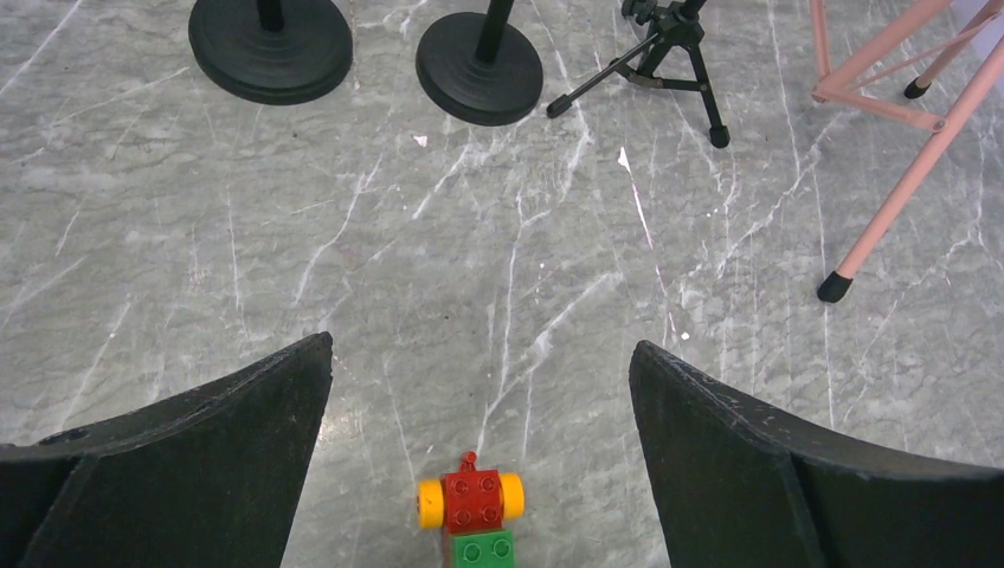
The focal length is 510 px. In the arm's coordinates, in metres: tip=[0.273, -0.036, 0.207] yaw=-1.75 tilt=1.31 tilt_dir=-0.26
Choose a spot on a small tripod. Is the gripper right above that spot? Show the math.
Small tripod: pixel (674, 28)
Spot straight below the gripper: (408, 433)
Offset right in the image ~ 0.177 m
Offset up in the image ~ 0.309 m
Image right, in the arm's axes = (cos(yaw), sin(yaw)) = (cos(-1.75), sin(-1.75)) = (-0.178, -0.984)
Image up, in the arm's axes = (-sin(yaw), cos(yaw)) = (0.984, -0.178)
Move = offset right * image right + offset up * image up = 0.177 * (-0.178, -0.984) + 0.309 * (0.984, -0.178) = (0.273, -0.229) m
Goal = tip + move = (0.273, -0.036) + (0.273, -0.229) = (0.546, -0.265) m
Length of the move = sqrt(0.273**2 + (-0.229)**2) = 0.356 m
Lined up (within 0.02 m)? 0.356 >= 0.02, so no
